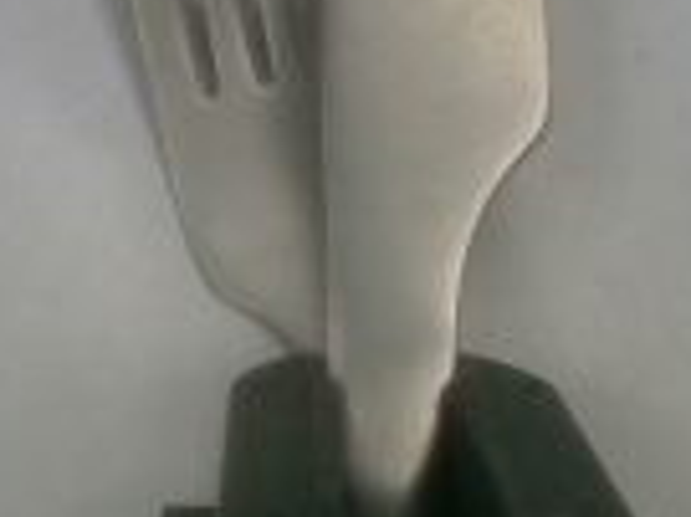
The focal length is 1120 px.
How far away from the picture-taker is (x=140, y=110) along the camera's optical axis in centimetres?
12.0

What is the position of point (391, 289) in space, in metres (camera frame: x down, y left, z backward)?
(0.002, -0.003, -0.084)

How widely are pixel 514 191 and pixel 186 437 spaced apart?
0.139 feet

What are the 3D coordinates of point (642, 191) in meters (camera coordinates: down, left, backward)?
(-0.007, -0.031, -0.118)

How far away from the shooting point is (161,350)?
11.4cm

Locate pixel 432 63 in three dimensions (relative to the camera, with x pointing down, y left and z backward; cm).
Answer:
(-1.5, -0.6, -8.7)

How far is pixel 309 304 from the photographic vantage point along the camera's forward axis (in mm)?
110

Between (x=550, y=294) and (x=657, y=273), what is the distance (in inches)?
0.44

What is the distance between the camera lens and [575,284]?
0.12m

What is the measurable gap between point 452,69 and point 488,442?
29 millimetres

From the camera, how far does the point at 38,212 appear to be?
11.7 cm

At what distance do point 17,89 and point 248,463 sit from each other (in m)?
0.06

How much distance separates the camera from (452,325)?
0.275 feet

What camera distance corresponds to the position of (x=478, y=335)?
0.12 meters

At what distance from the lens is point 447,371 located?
0.08 m

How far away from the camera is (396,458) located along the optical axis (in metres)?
0.08
